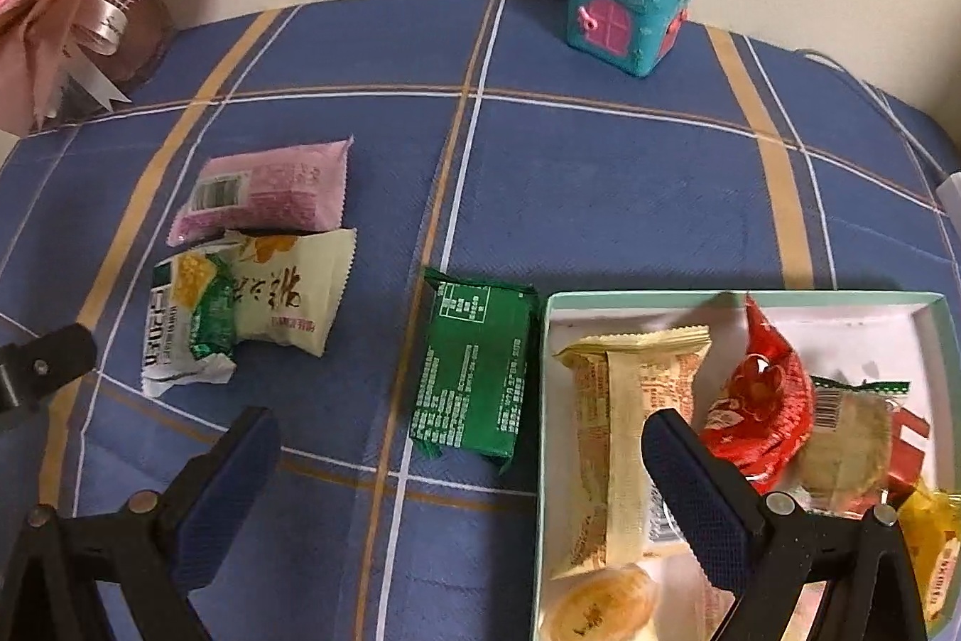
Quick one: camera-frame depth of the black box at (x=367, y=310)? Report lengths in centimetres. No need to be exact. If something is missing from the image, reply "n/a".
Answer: n/a
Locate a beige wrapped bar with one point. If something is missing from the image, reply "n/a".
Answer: (x=627, y=420)
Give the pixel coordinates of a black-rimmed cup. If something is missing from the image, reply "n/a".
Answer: n/a
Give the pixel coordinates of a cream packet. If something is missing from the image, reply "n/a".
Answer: (x=290, y=306)
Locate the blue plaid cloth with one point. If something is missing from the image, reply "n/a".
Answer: (x=592, y=178)
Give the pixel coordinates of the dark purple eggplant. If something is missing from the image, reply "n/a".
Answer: n/a
